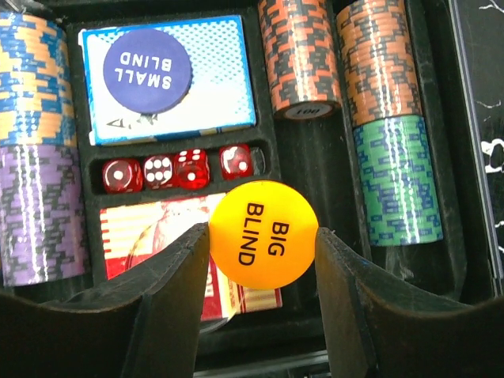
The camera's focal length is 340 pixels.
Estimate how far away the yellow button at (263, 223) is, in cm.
15.0
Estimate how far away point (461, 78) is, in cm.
18.2
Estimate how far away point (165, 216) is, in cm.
18.1
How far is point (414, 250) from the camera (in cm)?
20.5
